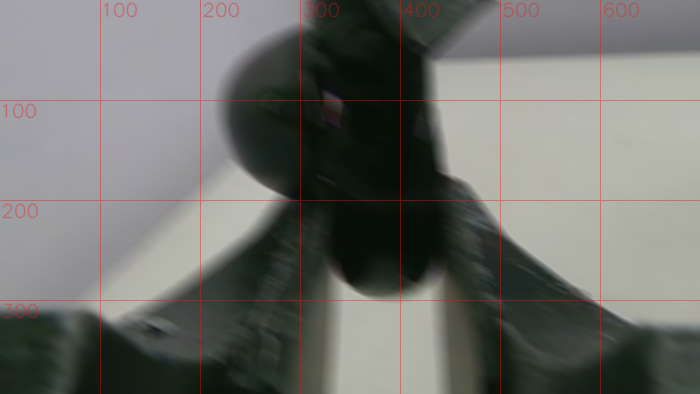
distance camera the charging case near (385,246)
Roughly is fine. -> 0.12 meters
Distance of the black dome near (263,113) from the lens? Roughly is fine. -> 0.12 meters
